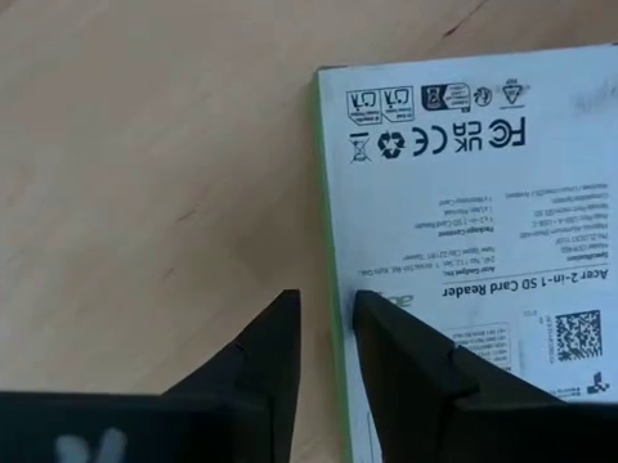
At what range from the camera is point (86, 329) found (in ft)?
0.350

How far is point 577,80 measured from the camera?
4.40 inches

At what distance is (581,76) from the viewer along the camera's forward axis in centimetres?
11.2

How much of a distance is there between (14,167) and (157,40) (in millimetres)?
49

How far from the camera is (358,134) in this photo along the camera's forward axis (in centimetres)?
10.6

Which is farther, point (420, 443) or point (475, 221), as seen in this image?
point (475, 221)

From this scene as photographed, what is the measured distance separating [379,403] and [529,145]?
76mm

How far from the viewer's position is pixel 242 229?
0.114 metres

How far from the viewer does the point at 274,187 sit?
11.5 cm

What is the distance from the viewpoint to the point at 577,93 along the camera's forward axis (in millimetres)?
112

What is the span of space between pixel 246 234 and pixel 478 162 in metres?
0.063

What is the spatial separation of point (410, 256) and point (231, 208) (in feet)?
0.161

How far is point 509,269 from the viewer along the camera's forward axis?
0.114 metres

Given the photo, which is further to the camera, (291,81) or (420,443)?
(291,81)

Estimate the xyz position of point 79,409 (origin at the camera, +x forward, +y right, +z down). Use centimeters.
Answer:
(3.3, -1.9, 1.5)

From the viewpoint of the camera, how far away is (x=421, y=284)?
0.365 ft

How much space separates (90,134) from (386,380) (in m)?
0.093

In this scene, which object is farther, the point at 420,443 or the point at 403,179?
the point at 403,179

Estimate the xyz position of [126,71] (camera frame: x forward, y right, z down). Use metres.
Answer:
(0.105, -0.048, -0.042)

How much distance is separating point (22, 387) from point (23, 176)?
56 mm

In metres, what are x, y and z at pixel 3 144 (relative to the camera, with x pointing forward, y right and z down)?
(0.100, -0.078, -0.022)
